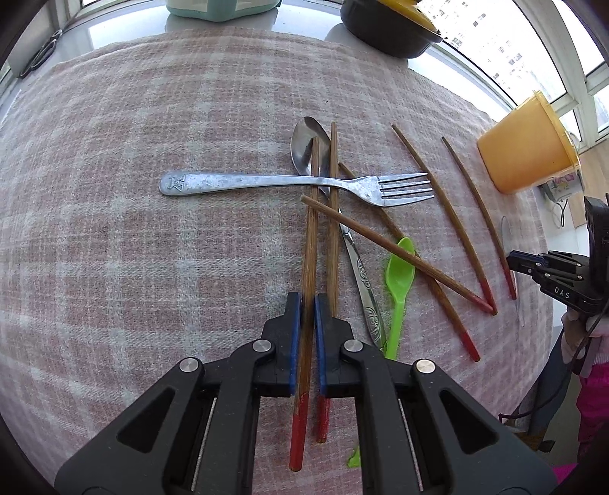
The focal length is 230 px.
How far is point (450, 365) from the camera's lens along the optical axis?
0.153m

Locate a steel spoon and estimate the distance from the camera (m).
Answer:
(306, 147), 0.153 m

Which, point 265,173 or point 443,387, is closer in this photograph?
point 443,387

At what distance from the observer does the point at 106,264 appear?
0.100 m

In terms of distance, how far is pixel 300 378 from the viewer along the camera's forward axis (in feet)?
0.369

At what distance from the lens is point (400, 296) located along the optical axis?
0.145m

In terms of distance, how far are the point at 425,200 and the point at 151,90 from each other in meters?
0.251

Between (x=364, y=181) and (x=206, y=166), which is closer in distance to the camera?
(x=206, y=166)

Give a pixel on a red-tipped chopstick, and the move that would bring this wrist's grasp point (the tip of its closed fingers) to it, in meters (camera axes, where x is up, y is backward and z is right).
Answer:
[309,236], offset (0.038, -0.006, 0.003)

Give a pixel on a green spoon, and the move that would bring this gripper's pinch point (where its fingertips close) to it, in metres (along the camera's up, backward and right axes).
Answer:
(400, 281), offset (0.007, -0.019, 0.065)

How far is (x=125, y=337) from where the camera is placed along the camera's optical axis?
94 mm

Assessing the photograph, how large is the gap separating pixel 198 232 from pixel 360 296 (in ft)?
0.344

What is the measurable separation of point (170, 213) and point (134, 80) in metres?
0.147

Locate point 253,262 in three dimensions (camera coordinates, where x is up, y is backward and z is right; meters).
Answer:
(-0.012, -0.128, -0.029)

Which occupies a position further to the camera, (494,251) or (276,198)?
(494,251)

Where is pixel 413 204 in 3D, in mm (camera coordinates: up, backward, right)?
(30, -176, 88)

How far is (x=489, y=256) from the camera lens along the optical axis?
200 mm

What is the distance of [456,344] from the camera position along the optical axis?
159 millimetres

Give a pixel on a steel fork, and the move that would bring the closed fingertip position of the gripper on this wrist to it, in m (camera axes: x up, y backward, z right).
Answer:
(289, 182), offset (0.071, -0.012, -0.009)

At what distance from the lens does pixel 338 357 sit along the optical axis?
0.075 metres

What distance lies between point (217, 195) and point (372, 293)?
114mm
